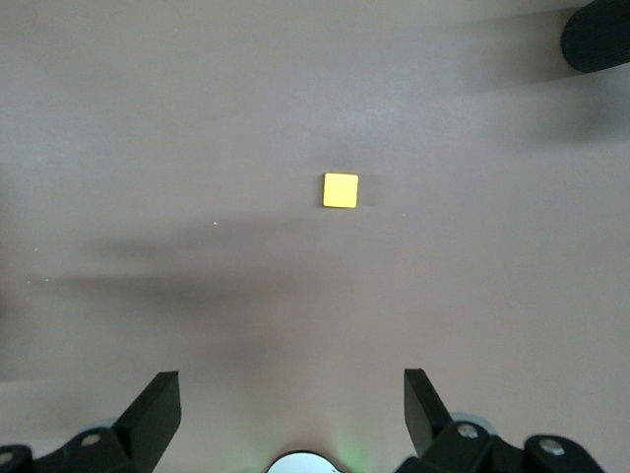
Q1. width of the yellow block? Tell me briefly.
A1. The yellow block: about 0.049 m.

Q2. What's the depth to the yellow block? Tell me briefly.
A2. Approximately 0.572 m.

